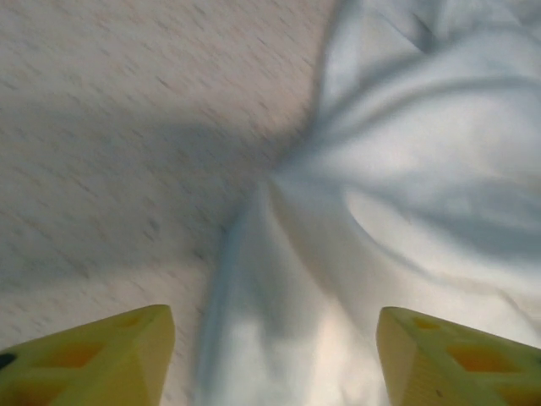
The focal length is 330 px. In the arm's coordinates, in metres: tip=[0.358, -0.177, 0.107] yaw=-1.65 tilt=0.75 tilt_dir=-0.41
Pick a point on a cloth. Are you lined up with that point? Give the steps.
Cloth: pixel (407, 205)
Going straight down, the gripper lands at: (231, 304)
Gap right in the picture ≈ 0.087 m
Gap up in the picture ≈ 0.051 m
Picture right, in the arm's axes = (cos(yaw), sin(yaw)) = (cos(-1.65), sin(-1.65)) = (-0.079, -0.997)
Picture up, in the arm's axes = (-sin(yaw), cos(yaw)) = (0.997, -0.079)
Move = gap right * picture right + gap up * picture up = 0.087 * (-0.079, -0.997) + 0.051 * (0.997, -0.079) = (0.044, -0.091) m
New position = tip + move = (0.358, -0.177) + (0.044, -0.091) = (0.402, -0.268) m
Distance to move = sqrt(0.044^2 + (-0.091)^2) = 0.101 m
Lined up (within 0.02 m)? 0.101 >= 0.02, so no
